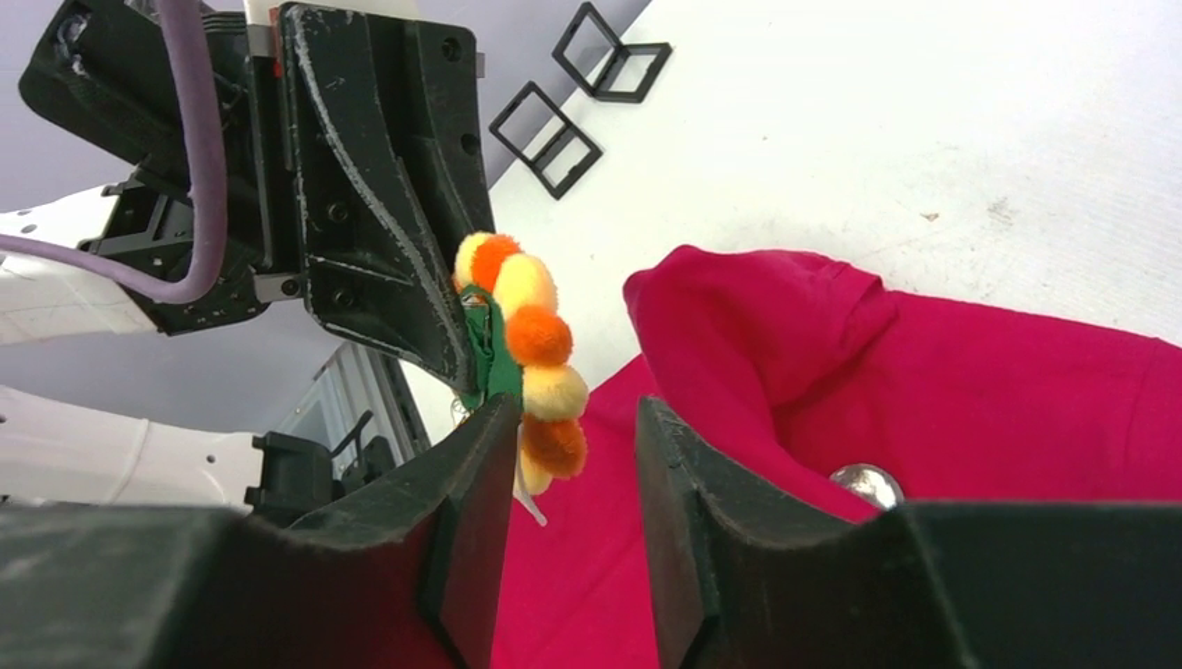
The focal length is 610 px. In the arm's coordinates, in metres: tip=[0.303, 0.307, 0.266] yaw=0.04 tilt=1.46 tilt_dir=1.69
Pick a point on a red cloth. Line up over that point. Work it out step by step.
Red cloth: pixel (827, 372)
Going straight down, the gripper lands at: (574, 407)
Offset right in the image ≈ 0.011 m
Offset up in the image ≈ 0.110 m
Image right, in the arm's axes = (cos(yaw), sin(yaw)) = (cos(0.04), sin(0.04)) = (0.999, 0.040)
Image up, in the arm's axes = (-sin(yaw), cos(yaw)) = (-0.040, 0.999)
Move = offset right · image right + offset up · image up = 0.011 · (0.999, 0.040) + 0.110 · (-0.040, 0.999) = (0.007, 0.110) m
Goal = tip + move = (0.303, 0.307) + (0.007, 0.110) = (0.310, 0.417) m
Distance to move = √(0.007² + 0.110²) = 0.110 m
Lined up already (within 0.02 m)? 0.110 ≥ 0.02, so no
